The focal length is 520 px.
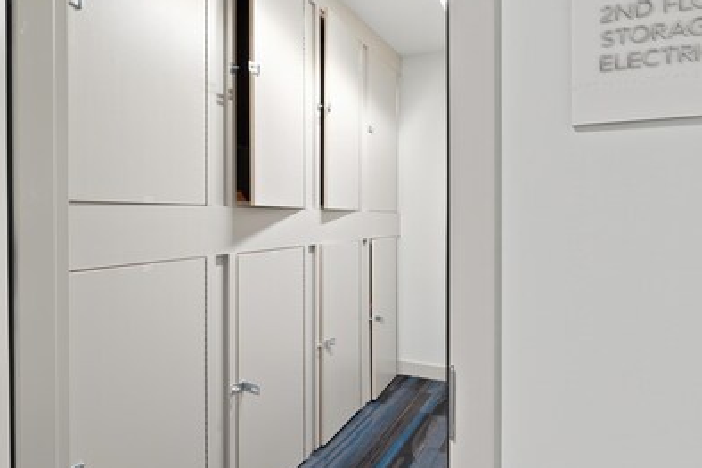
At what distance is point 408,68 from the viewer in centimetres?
410

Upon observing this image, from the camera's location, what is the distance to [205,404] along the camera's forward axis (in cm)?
174

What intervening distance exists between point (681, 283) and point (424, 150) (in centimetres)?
357

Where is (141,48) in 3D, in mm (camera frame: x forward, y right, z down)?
(1377, -594, -527)

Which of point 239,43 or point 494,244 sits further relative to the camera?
point 239,43

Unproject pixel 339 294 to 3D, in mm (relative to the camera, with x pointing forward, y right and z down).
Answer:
(2875, -79, 328)

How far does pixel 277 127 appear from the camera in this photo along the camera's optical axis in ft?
6.63

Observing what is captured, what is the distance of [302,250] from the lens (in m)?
2.44

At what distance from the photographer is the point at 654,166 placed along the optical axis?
575 millimetres

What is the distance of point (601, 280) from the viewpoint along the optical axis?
595 mm

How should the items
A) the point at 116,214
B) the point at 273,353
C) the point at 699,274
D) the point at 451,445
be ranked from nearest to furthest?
the point at 699,274 → the point at 451,445 → the point at 116,214 → the point at 273,353

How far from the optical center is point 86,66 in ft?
3.88

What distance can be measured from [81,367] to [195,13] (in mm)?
1148

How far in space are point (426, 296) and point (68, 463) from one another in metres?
3.31

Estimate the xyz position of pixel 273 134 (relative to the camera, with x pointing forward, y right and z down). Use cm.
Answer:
(198, -31, -39)

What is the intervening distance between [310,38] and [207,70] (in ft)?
3.04

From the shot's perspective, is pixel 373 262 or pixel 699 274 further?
pixel 373 262

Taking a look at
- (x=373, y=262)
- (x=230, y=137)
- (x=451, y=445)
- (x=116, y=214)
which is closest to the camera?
(x=451, y=445)

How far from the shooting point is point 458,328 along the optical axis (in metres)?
0.67

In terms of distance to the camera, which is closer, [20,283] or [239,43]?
[20,283]

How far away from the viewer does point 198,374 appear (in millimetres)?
1697

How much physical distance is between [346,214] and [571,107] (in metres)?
2.44

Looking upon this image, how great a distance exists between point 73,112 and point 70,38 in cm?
18
